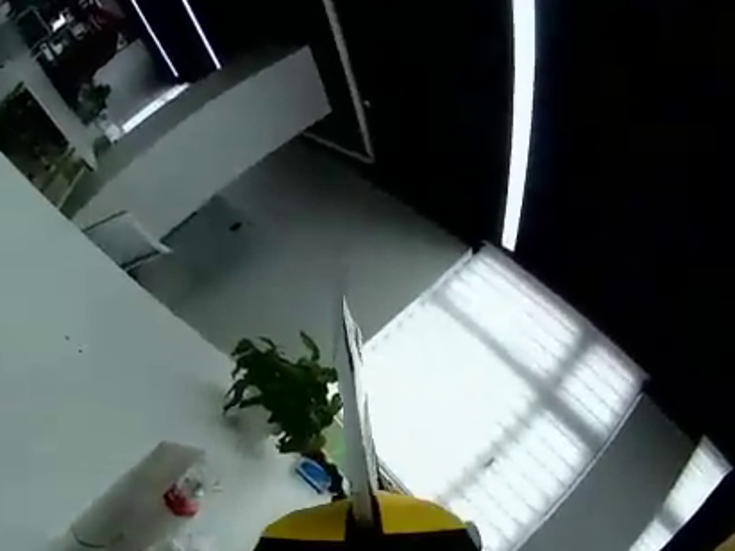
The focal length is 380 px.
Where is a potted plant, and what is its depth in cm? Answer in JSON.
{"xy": [287, 392], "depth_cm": 100.9}
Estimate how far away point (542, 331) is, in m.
2.50
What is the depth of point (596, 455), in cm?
201.8
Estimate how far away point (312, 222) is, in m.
3.33
